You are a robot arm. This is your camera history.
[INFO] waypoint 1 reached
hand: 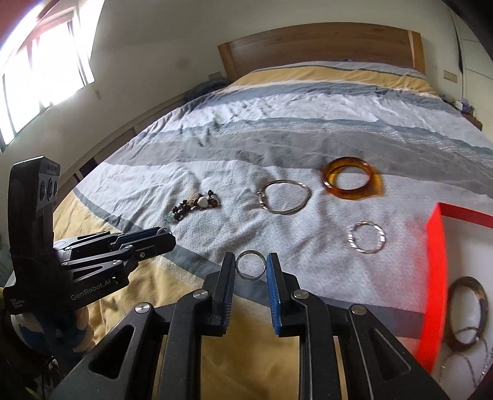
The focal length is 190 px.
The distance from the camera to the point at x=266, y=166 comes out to 30.4 cm.
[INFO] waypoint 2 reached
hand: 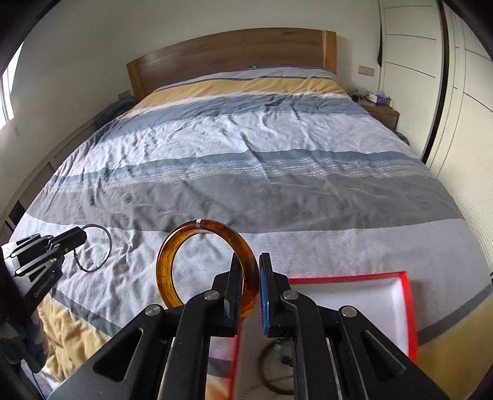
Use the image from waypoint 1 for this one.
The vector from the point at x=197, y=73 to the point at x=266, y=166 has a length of 209.6 cm.
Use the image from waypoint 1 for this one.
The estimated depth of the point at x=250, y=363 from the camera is 11.3 cm.
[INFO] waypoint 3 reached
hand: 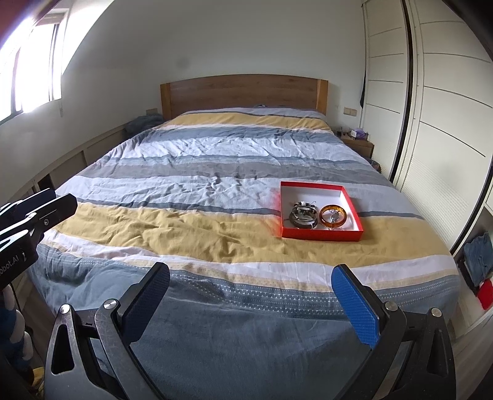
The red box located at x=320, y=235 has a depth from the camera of 41.3 cm.
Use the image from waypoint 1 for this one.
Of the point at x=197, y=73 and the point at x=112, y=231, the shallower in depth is the point at x=112, y=231.
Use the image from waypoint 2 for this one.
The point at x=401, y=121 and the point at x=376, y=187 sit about 136.9 cm from each other.
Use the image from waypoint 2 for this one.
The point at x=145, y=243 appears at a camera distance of 29.1 cm.
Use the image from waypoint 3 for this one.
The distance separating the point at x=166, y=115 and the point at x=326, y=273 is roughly 228.2 cm.
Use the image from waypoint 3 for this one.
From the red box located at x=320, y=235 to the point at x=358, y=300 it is 35.7 cm.
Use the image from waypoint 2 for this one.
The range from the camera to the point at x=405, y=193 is 30.8 cm.
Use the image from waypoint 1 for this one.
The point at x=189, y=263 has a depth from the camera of 19.8 cm.
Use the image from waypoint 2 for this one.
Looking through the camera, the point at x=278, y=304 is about 7.5 cm away.
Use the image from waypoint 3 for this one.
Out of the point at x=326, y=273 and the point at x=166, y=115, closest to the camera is the point at x=326, y=273.
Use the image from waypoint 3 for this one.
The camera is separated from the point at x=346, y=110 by 178.0 cm.
